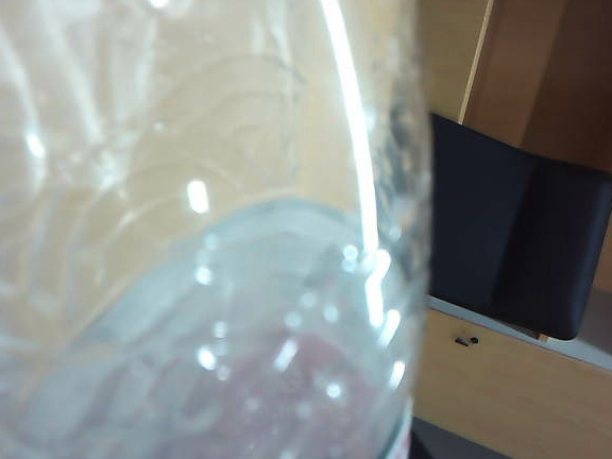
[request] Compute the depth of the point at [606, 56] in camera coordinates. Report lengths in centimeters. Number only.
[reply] 132.4
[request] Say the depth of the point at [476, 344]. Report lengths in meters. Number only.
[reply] 1.576
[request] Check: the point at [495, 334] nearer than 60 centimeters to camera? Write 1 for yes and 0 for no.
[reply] 0
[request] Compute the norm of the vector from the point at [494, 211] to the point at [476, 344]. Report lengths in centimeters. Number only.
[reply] 61.6
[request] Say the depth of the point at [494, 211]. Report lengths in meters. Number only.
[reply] 1.139
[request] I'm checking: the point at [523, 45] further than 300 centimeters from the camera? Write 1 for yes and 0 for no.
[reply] 0
